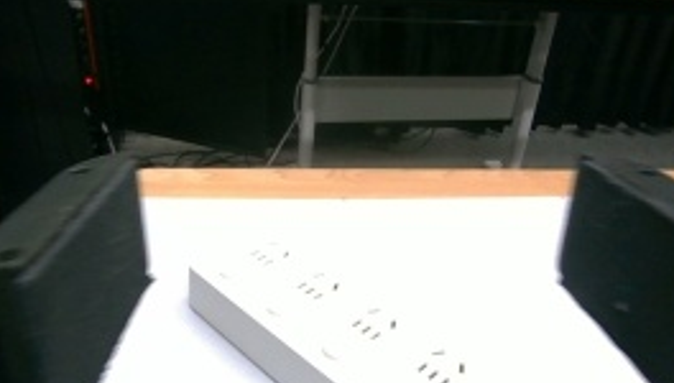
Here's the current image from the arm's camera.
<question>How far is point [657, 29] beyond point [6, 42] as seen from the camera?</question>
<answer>1.24 metres</answer>
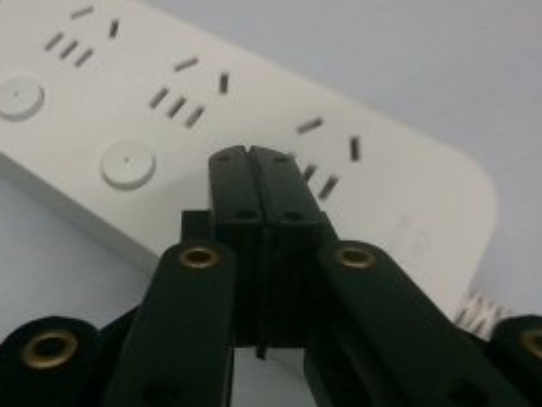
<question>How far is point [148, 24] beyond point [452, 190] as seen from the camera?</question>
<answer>0.02 metres</answer>
